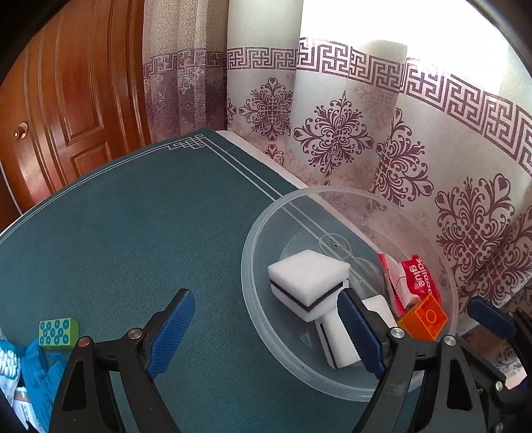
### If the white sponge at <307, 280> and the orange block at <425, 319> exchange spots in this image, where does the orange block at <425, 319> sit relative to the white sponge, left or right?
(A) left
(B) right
(A) left

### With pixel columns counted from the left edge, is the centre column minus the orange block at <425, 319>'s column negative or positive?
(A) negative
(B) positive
(A) negative

